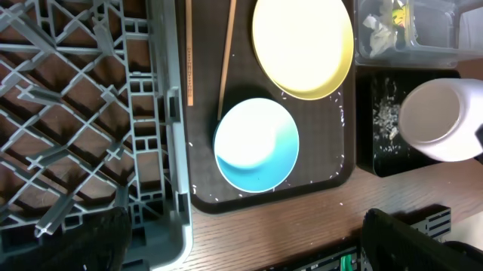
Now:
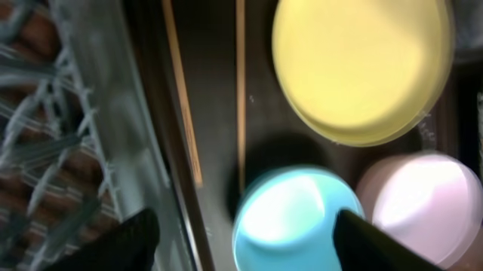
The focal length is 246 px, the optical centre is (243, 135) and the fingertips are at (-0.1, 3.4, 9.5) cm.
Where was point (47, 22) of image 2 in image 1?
out of view
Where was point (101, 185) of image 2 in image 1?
[122, 88]
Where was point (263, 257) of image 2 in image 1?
[235, 174]
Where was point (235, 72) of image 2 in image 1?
[225, 35]
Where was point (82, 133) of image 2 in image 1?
[116, 46]
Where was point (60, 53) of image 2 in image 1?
out of view
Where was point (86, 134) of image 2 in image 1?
[119, 48]
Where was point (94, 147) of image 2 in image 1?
[123, 58]
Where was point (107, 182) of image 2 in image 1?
[127, 87]
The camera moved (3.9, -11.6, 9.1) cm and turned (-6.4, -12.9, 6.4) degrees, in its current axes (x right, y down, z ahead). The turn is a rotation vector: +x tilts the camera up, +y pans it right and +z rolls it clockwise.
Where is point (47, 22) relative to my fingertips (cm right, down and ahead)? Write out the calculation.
In image 1: out of view, so can't triangulate
Estimated depth ≈ 18.3 cm
Right of the camera ≈ -14.8 cm
Down from the camera ≈ -8.6 cm
From the fingertips = (right, down, depth) − fingertips = (-14.8, -8.6, 18.3) − (-0.1, 3.4, 9.5) = (-14.7, -12.0, 8.8) cm
If I closed now, would that point be between the fingertips? no
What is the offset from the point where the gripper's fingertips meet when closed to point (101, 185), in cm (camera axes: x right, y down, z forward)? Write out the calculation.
In image 1: (122, 88)
Lens distortion: small
With the camera's turn undone = (122, 88) rotated by (6.4, 12.9, -6.4) degrees = (177, 74)
Parallax in y = 74 − 185 = -111 px
Pixels from centre = 74 − 135 = -61 px
Depth = (focal length × move down − pixels from centre × move ahead) ÷ parallax = (246 × (-11.6) − (-61) × 9.1) ÷ (-111) = (-2853.6 − (-555.1)) ÷ (-111) = -2298.5 ÷ (-111) = 20.7 cm
Right of the camera ≈ -12.1 cm
Down from the camera ≈ 4.2 cm
From the fingertips = (right, down, depth) − fingertips = (-12.1, 4.2, 20.7) − (-0.1, 3.4, 9.5) = (-12.0, 0.8, 11.2) cm
If I closed now, would that point be between the fingertips? no
